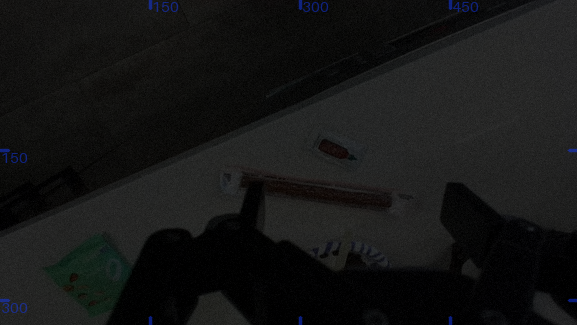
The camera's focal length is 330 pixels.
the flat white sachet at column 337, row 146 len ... 7.5 cm.
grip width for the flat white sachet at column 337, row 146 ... 3.8 cm.
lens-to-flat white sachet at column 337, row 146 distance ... 40.5 cm.
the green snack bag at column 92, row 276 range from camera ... 42.8 cm.
